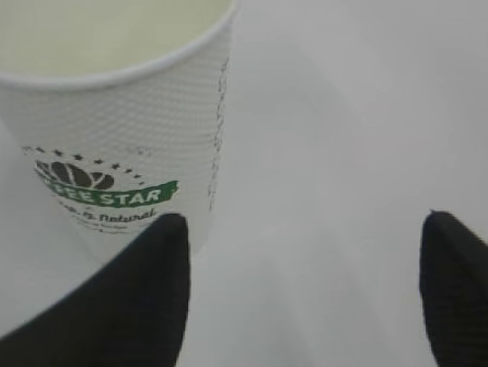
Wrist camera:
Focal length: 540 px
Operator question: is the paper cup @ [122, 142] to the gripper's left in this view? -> Yes.
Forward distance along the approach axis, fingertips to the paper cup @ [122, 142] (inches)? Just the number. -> 2.2
